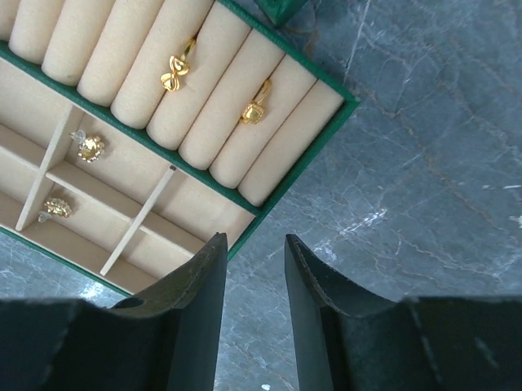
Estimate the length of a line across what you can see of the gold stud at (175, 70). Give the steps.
True size: about 2.2 cm
Edge pixels: (167, 90), (191, 38)
Size in the image = sqrt((191 - 167)^2 + (90 - 38)^2) = 57 px
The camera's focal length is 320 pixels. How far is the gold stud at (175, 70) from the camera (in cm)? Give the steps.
Depth = focal length * true size / size in the image = 320 * 2.2 / 57 = 12.4 cm
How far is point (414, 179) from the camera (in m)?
0.16
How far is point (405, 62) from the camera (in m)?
0.14
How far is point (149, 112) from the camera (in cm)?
13.7
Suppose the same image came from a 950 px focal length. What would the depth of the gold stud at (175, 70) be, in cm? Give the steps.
Depth = focal length * true size / size in the image = 950 * 2.2 / 57 = 36.7 cm
